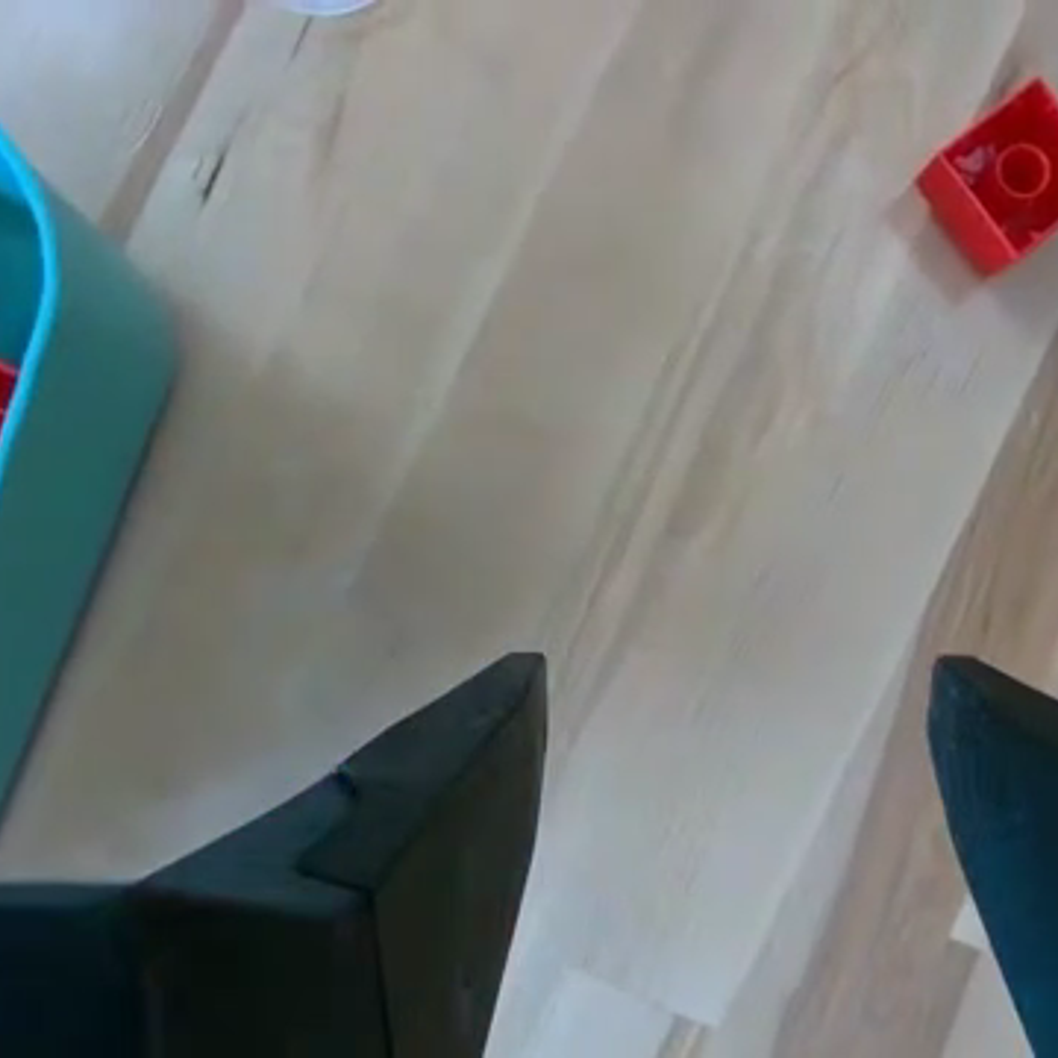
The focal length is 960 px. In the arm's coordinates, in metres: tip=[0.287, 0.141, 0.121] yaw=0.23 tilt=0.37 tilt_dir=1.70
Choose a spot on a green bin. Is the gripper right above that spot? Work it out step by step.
Green bin: at (1, 559)
Spot straight below the gripper: (691, 626)
Error right in the picture ≈ -0.131 m
Error up in the picture ≈ 0.017 m
Picture right, in the arm's axes = (cos(yaw), sin(yaw)) = (cos(0.23), sin(0.23)) = (0.974, 0.228)
Picture up, in the arm's axes = (-sin(yaw), cos(yaw)) = (-0.228, 0.974)
Move = error right × picture right + error up × picture up = -0.131 × (0.974, 0.228) + 0.017 × (-0.228, 0.974) = (-0.131, -0.013) m
New position = tip + move = (0.287, 0.141) + (-0.131, -0.013) = (0.156, 0.128) m
Distance to move = √((-0.131)² + (-0.013)²) = 0.132 m
Lined up (within 0.02 m)? 0.132 ≥ 0.02, so no
